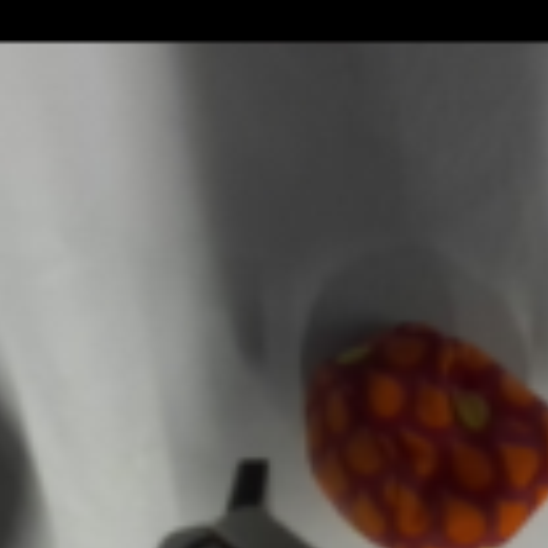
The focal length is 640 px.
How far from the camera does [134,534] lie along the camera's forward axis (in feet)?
0.687

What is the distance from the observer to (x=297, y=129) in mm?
195

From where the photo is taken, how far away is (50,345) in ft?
0.670

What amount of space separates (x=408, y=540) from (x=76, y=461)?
0.114 meters

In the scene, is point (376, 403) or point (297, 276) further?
point (297, 276)

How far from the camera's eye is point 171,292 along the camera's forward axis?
0.201 meters

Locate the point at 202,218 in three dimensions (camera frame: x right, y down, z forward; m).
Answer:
(-0.021, -0.016, 0.199)

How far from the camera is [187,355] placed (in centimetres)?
20.3

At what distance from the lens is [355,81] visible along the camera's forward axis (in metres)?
0.193

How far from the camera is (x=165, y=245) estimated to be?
0.655 ft

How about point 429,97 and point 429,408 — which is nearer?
point 429,408

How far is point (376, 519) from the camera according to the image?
155mm

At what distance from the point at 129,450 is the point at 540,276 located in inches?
5.63

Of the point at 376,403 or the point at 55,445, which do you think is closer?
the point at 376,403

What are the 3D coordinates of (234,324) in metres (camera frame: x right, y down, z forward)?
(-0.012, 0.016, 0.201)

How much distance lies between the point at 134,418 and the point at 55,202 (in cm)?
7.0

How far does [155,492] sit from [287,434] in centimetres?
4.9

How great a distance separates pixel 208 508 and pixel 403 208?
0.117 meters

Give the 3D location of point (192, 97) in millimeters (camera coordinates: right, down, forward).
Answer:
(-23, -50, 196)

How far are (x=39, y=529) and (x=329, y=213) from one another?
0.143 meters

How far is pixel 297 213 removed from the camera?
0.647ft
